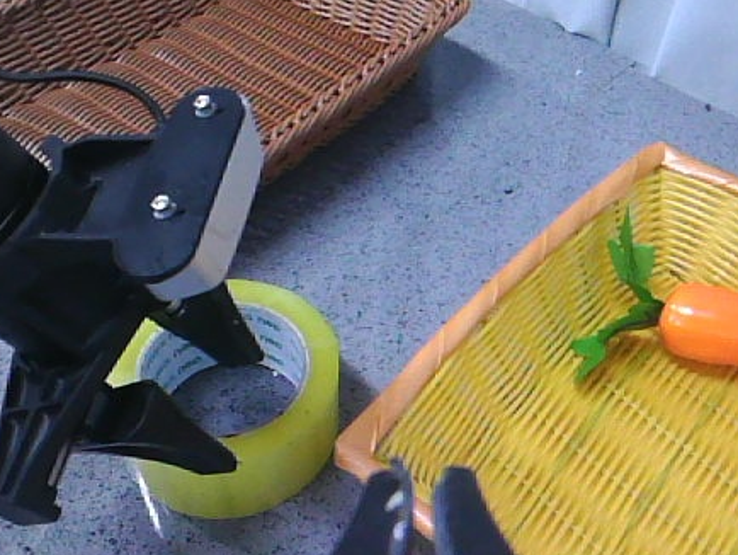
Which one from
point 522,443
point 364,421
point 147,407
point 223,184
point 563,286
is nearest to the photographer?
point 223,184

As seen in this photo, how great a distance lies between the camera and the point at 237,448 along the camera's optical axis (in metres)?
0.369

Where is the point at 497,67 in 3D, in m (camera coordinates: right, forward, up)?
(0.102, 0.660, 0.166)

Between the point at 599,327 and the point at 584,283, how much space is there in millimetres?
28

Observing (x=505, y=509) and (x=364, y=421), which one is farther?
(x=505, y=509)

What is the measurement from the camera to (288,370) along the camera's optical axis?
444mm

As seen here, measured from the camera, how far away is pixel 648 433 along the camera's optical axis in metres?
0.422

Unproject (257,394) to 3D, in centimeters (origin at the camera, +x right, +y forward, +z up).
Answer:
(-5.9, 44.5, -6.2)

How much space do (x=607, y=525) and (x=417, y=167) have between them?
0.924ft

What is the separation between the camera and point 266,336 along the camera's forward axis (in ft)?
1.435

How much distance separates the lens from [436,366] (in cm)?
38.3

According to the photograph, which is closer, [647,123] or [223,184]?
[223,184]

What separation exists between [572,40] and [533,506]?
435mm

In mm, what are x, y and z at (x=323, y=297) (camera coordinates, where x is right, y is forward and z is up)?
(-27, 493, -12)

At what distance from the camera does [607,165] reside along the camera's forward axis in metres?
0.579

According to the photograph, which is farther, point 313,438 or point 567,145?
point 567,145

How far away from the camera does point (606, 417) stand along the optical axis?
0.426 m

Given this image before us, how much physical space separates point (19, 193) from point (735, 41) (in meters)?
0.494

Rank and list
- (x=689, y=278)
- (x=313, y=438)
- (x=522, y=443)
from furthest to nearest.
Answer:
(x=689, y=278) > (x=522, y=443) > (x=313, y=438)

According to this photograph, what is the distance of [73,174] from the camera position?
0.921 feet

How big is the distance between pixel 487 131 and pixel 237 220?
37.5 cm

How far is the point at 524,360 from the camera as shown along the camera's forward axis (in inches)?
16.83

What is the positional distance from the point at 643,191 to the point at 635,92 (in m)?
0.191
